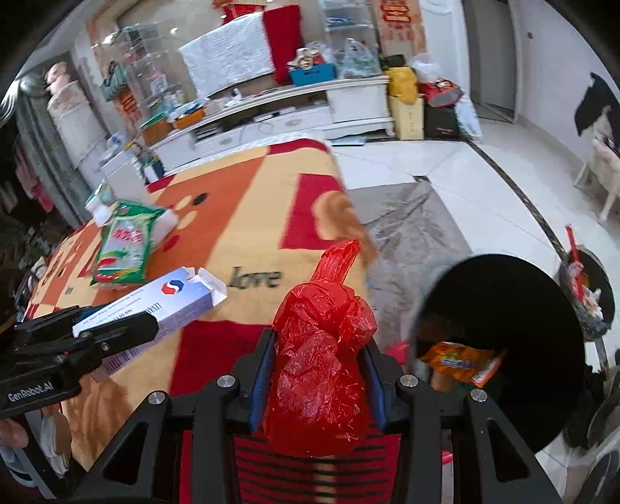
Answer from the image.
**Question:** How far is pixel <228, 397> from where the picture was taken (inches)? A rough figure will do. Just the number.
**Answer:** 3

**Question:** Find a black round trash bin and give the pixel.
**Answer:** <504, 341>

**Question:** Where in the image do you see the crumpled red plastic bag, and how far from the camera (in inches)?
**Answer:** <322, 361>, 3 inches

